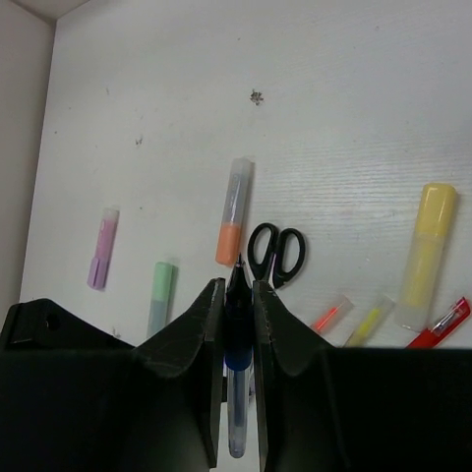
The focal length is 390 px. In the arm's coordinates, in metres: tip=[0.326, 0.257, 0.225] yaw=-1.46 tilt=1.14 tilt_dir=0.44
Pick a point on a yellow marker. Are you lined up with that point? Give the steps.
Yellow marker: pixel (435, 215)
Spot straight below the gripper: (391, 297)
Error right in the image ≈ 0.042 m
Error up in the image ≈ 0.062 m
Image right, in the arm's axes = (cos(yaw), sin(yaw)) = (cos(-1.46), sin(-1.46)) = (0.111, -0.994)
Image up, in the arm's axes = (-sin(yaw), cos(yaw)) = (0.994, 0.111)
Move = error right · image right + error up · image up = 0.042 · (0.111, -0.994) + 0.062 · (0.994, 0.111) = (0.066, -0.035) m
New position = tip + move = (0.326, 0.257) + (0.066, -0.035) = (0.392, 0.222) m
Distance to move = √(0.066² + (-0.035)²) = 0.075 m
Lined up (within 0.02 m)? 0.075 ≥ 0.02, so no
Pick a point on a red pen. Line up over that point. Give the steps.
Red pen: pixel (431, 336)
Spot straight below the gripper: (391, 297)
Error right in the image ≈ 0.030 m
Error up in the image ≈ -0.030 m
Image right, in the arm's axes = (cos(yaw), sin(yaw)) = (cos(-1.46), sin(-1.46)) = (0.111, -0.994)
Image up, in the arm's axes = (-sin(yaw), cos(yaw)) = (0.994, 0.111)
Move = error right · image right + error up · image up = 0.030 · (0.111, -0.994) + (-0.030) · (0.994, 0.111) = (-0.026, -0.033) m
New position = tip + move = (0.326, 0.257) + (-0.026, -0.033) = (0.300, 0.224) m
Distance to move = √((-0.026)² + (-0.033)²) = 0.042 m
Lined up before the move (within 0.02 m)? 0.042 ≥ 0.02, so no
